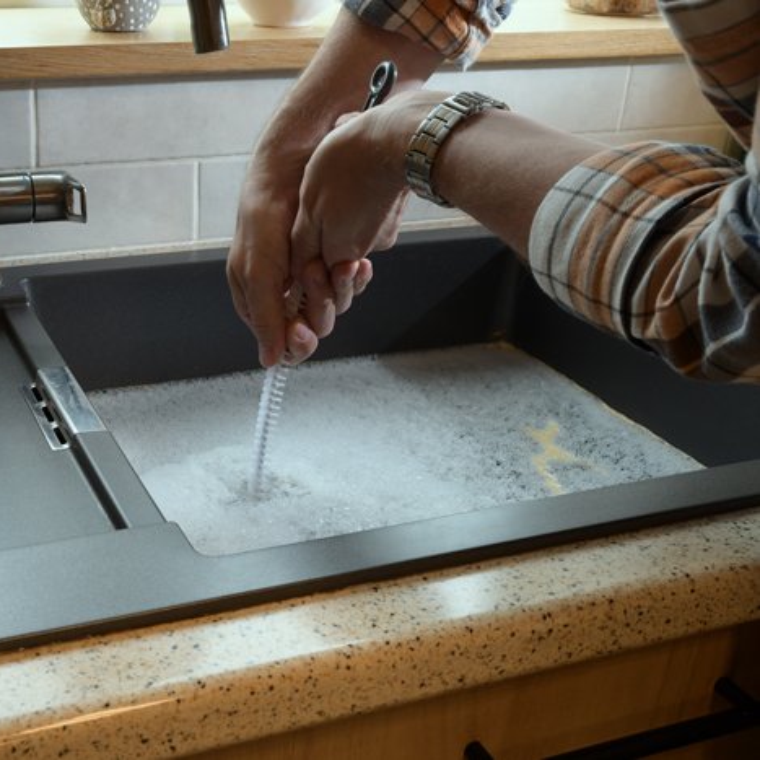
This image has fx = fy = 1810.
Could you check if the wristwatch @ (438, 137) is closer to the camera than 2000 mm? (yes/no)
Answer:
yes
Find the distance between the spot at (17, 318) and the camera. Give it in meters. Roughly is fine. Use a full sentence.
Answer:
From the lens, the spot at (17, 318) is about 1.28 m away.
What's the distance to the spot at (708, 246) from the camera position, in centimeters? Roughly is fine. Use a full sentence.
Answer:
The spot at (708, 246) lies at roughly 86 cm from the camera.
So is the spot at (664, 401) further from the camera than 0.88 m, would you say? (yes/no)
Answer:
yes
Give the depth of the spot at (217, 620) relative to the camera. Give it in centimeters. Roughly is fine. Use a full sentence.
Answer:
From where the picture was taken, the spot at (217, 620) is about 94 cm away.
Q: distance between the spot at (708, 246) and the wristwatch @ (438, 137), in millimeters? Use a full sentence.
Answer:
In the real scene, the spot at (708, 246) and the wristwatch @ (438, 137) are separated by 194 mm, point to point.
